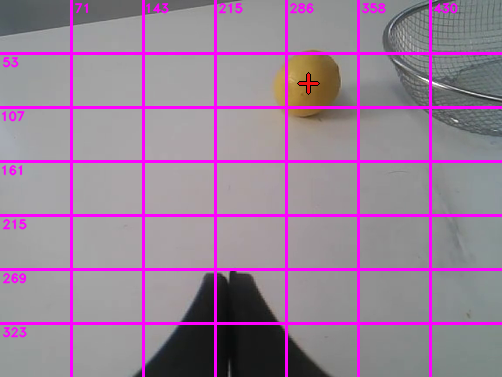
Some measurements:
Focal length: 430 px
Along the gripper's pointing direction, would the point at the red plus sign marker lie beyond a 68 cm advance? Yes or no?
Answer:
No
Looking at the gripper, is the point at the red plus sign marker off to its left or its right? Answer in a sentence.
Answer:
I'm going with right.
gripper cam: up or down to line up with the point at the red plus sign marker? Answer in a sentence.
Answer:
Shift up, then it points at the point at the red plus sign marker.
